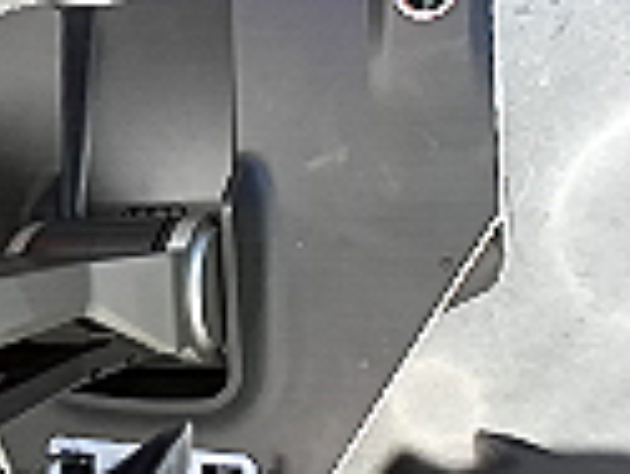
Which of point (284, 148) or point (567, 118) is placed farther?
point (567, 118)

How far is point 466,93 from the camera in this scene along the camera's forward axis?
0.380m

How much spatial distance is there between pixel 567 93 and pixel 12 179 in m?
0.695

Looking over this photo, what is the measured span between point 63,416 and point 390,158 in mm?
400

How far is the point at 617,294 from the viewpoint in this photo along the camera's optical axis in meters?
0.662

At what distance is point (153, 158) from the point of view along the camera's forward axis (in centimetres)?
46.0

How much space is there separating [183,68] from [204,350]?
0.961ft

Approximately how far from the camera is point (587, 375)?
679mm

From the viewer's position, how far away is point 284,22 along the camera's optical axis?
413 millimetres

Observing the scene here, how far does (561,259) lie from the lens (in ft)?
2.189

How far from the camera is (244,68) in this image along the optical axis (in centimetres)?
41.6

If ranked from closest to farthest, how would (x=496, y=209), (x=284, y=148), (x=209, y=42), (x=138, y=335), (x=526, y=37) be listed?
(x=138, y=335) → (x=496, y=209) → (x=284, y=148) → (x=209, y=42) → (x=526, y=37)

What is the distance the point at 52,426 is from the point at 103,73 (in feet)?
1.231

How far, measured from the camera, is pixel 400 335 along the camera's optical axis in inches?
14.87

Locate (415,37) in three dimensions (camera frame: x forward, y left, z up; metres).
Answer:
(0.388, -0.083, 0.167)

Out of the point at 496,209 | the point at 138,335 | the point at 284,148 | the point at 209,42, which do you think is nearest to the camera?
the point at 138,335

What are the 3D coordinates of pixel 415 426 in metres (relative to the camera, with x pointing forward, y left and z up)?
(0.711, -0.152, -0.289)

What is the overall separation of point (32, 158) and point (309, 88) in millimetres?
301

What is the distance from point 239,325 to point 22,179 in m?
0.291

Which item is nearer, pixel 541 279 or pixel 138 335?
pixel 138 335

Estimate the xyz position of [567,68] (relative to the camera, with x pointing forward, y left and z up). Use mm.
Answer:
(637, -334, 226)

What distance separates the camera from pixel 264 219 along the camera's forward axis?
1.310 feet

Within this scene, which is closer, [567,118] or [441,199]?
[441,199]
